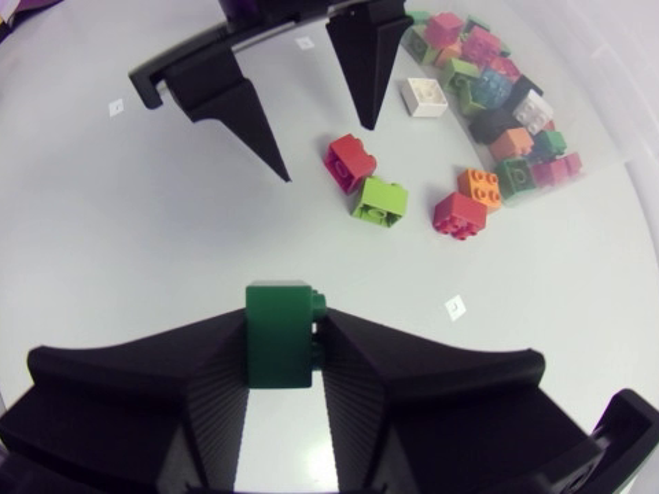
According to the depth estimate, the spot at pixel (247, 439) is 7 inches from the camera.
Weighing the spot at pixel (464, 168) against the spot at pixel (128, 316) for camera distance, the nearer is the spot at pixel (128, 316).
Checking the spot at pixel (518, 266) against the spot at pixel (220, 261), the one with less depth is the spot at pixel (220, 261).
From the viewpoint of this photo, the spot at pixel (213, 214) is 8 inches away.
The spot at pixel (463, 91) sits 9 inches from the camera.
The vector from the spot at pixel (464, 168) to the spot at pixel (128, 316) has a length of 12 inches.
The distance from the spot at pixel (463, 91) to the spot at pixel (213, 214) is 9 inches.
